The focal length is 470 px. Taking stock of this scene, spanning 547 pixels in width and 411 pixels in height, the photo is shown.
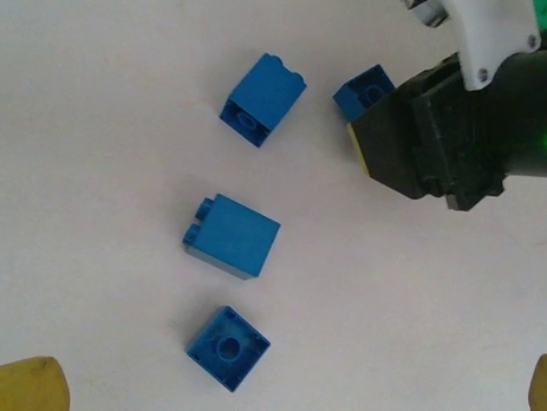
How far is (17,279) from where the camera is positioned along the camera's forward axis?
9.44 inches

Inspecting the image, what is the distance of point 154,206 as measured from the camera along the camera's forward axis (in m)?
0.266

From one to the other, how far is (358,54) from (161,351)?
23.3 centimetres

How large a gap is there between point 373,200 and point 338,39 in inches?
4.58

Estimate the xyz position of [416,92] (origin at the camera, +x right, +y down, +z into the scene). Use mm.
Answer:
(67, -53, 214)

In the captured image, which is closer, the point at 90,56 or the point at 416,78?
the point at 416,78

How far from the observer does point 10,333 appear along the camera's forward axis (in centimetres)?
23.4

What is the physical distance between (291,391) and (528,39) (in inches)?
8.62

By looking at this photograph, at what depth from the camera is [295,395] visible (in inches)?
10.48

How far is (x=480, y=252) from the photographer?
1.054 feet

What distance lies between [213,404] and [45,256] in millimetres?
119

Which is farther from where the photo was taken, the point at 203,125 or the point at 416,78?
the point at 203,125

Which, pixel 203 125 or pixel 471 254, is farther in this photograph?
pixel 471 254

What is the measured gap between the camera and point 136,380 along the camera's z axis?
24.5 cm

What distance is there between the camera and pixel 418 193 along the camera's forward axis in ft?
0.811

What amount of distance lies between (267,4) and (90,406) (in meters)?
0.266

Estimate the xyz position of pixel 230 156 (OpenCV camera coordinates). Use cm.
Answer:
(-2.6, -3.0, 28.5)

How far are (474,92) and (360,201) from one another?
0.381ft

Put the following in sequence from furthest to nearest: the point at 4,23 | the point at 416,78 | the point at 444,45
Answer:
the point at 444,45 → the point at 4,23 → the point at 416,78

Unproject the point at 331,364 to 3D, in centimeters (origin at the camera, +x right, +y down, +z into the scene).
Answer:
(3.5, 9.5, 27.6)

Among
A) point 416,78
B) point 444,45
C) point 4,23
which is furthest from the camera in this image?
point 444,45

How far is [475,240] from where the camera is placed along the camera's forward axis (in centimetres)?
32.3

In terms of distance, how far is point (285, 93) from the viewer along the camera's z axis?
26.9 centimetres
